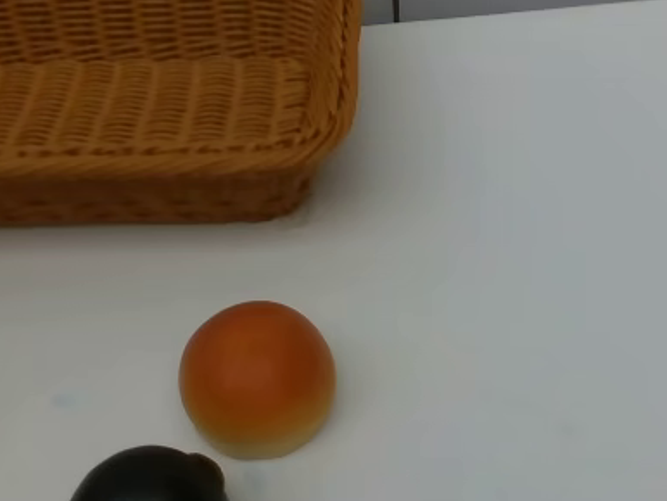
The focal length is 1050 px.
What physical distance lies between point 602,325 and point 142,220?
23.9cm

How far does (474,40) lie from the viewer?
0.660m

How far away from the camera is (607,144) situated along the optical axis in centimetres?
58.1

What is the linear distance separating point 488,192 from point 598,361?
12.4 cm

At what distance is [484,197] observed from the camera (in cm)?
55.7

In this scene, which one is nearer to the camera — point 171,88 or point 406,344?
point 406,344

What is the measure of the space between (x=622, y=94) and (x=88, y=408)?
1.145ft

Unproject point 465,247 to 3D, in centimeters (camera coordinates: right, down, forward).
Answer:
(6.7, -0.1, 53.0)

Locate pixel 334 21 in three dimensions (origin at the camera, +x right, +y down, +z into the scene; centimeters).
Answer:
(0.1, -12.7, 59.4)

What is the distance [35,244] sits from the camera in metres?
0.550

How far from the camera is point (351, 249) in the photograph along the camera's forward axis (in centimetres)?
53.4

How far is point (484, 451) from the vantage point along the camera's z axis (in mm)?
443

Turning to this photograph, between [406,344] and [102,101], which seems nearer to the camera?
[406,344]

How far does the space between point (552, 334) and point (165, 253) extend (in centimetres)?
19.8

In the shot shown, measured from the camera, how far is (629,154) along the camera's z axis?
0.573 metres

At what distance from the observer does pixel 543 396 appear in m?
0.461

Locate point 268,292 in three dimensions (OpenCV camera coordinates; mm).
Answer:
(-32, 21, 516)

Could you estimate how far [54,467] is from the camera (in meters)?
0.452

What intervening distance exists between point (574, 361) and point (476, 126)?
177 mm

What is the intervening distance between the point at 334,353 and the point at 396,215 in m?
0.098

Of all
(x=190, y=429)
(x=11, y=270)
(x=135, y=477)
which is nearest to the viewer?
(x=135, y=477)

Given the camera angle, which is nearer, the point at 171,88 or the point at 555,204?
the point at 555,204

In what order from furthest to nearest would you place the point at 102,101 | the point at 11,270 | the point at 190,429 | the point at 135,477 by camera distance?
the point at 102,101, the point at 11,270, the point at 190,429, the point at 135,477
